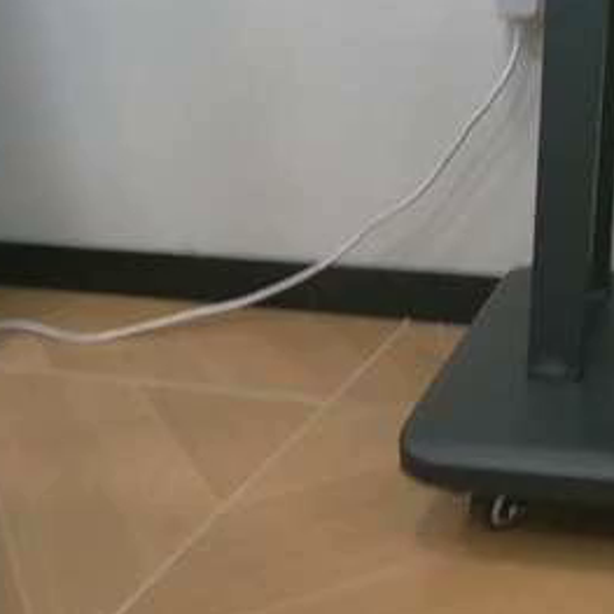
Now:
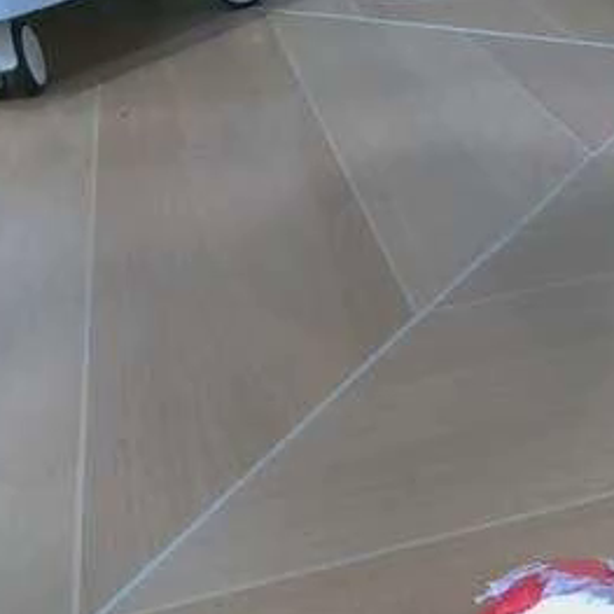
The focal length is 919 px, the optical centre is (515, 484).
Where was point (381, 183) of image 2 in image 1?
[38, 547]
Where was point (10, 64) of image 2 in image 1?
out of view
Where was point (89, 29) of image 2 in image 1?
out of view
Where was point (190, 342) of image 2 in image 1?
out of view
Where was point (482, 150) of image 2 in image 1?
[130, 507]
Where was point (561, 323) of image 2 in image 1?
out of view
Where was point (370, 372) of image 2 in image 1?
out of view
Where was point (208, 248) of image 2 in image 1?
out of view
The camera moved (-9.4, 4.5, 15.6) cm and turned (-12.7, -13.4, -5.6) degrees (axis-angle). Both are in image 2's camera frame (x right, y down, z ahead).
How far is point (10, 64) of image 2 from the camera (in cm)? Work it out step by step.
Match in image 1: out of view, so can't triangulate
Depth ≈ 61.8 cm
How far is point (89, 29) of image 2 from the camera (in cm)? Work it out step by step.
Match in image 1: out of view, so can't triangulate
Depth ≈ 78.3 cm
